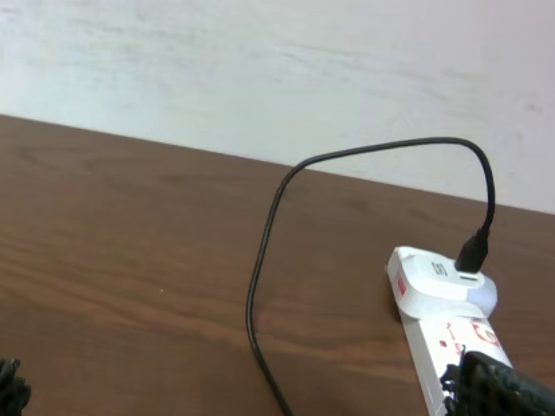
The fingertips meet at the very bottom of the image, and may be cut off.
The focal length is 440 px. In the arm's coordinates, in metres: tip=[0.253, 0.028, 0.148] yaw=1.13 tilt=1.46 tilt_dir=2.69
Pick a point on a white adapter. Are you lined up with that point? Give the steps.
White adapter: at (447, 297)
Where the gripper would land if lowered vertically: below the image
Gap right in the image ≈ 0.172 m
Gap up in the image ≈ 0.188 m
Image right, in the arm's axes = (cos(yaw), sin(yaw)) = (cos(1.13), sin(1.13)) = (0.427, 0.904)
Image up, in the arm's axes = (-sin(yaw), cos(yaw)) = (-0.904, 0.427)
Move = gap right · image right + gap up · image up = 0.172 · (0.427, 0.904) + 0.188 · (-0.904, 0.427) = (-0.097, 0.236) m
New position = tip + move = (0.253, 0.028) + (-0.097, 0.236) = (0.156, 0.264) m
Distance to move = √((-0.097)² + 0.236²) = 0.255 m
Lined up (within 0.02 m)? 0.255 ≥ 0.02, so no
